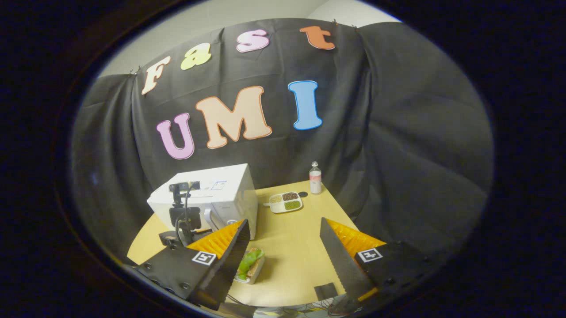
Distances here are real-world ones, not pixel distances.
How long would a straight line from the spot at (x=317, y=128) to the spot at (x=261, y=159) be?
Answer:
approximately 35.8 cm
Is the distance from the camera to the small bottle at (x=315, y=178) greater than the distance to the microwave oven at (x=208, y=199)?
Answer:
yes
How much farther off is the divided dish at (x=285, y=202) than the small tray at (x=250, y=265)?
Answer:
approximately 40.2 cm
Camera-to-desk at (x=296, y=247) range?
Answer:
approximately 42.7 cm
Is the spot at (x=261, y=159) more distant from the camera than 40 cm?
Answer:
yes
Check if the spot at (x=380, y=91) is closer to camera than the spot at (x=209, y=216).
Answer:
no
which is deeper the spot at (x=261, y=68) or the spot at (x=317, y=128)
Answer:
the spot at (x=317, y=128)
